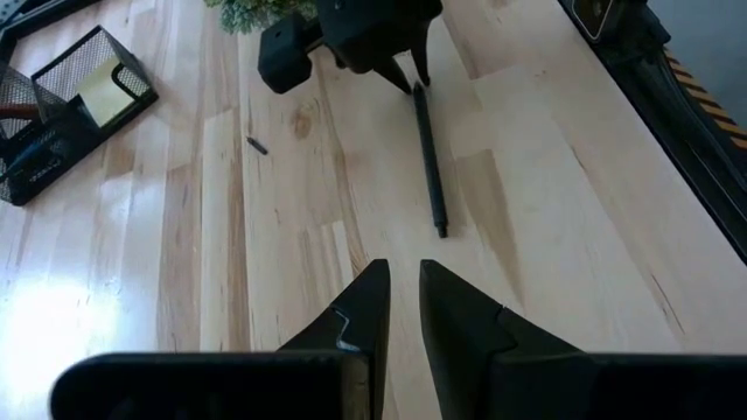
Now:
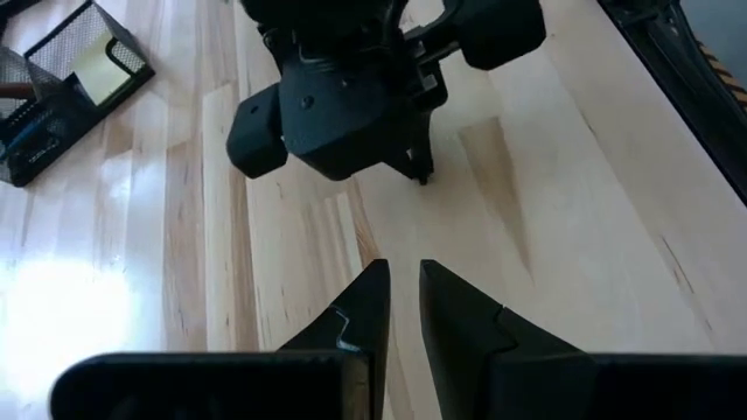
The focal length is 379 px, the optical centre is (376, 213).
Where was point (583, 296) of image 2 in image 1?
[573, 328]
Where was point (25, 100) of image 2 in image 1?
[29, 121]
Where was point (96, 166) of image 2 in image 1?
[96, 187]
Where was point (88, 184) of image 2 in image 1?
[87, 205]
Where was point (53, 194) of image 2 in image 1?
[51, 213]
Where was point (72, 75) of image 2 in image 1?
[77, 97]
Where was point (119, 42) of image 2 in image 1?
[125, 68]
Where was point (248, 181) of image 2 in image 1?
[245, 204]
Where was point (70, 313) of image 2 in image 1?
[62, 334]
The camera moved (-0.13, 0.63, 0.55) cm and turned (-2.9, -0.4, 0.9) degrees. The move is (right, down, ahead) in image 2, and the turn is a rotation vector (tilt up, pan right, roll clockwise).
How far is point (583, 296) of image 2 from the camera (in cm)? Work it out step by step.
Same point in image 1: (573, 328)
Lens distortion: small
With the camera's turn undone = (573, 328) rotated by (2.9, 0.4, -0.9) degrees = (575, 305)
Parallax in y = 305 − 296 = 9 px, too small to triangulate
Depth by eye ≈ 21.8 cm
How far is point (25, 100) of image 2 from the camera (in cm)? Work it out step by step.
Same point in image 1: (29, 121)
Lens distortion: small
With the camera's turn undone = (29, 121) rotated by (2.9, 0.4, -0.9) degrees = (28, 107)
Parallax in y = 107 − 100 = 7 px, too small to triangulate
Depth by eye ≈ 41.9 cm
